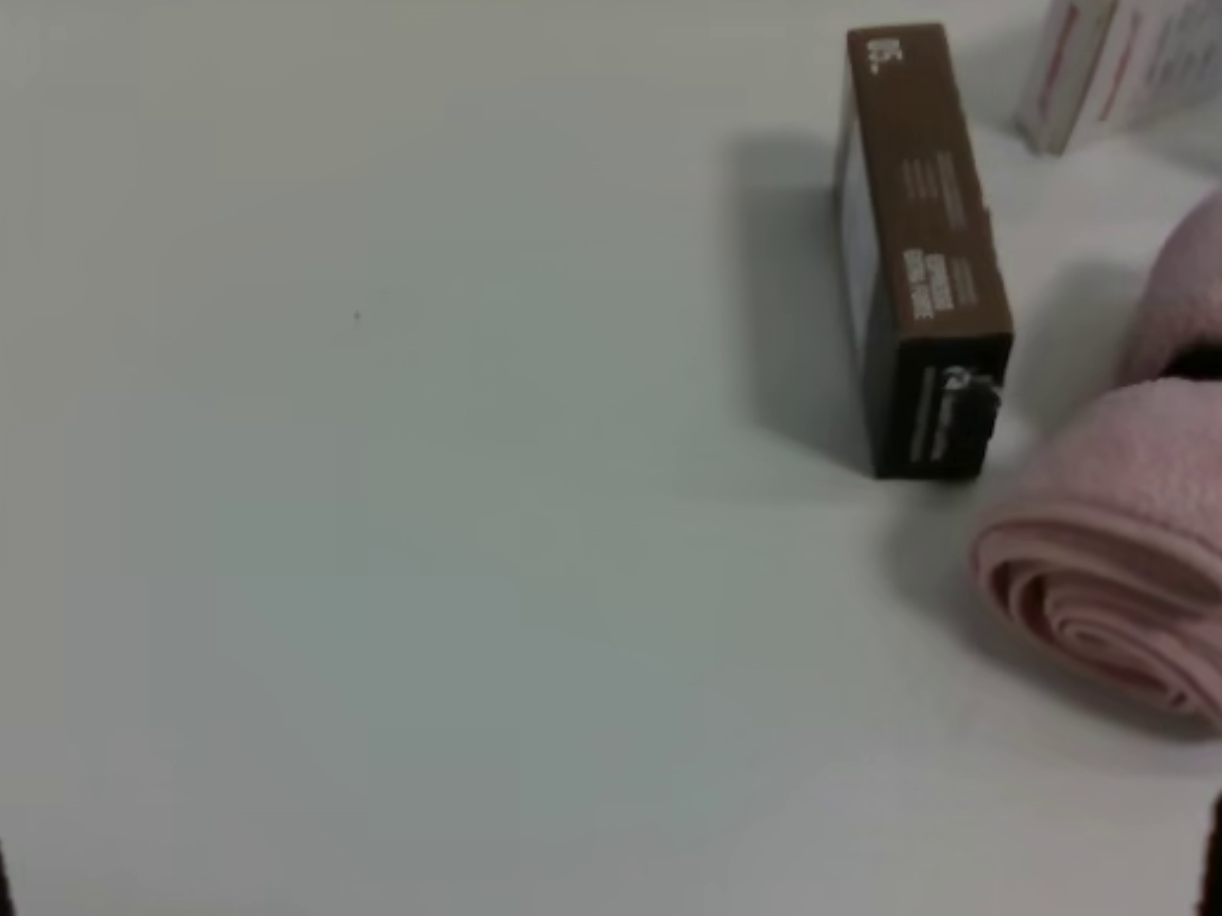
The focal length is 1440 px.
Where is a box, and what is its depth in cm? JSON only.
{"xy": [933, 335], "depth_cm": 41.7}
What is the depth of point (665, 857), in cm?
38.6
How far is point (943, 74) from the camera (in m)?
0.476
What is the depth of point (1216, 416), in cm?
38.5
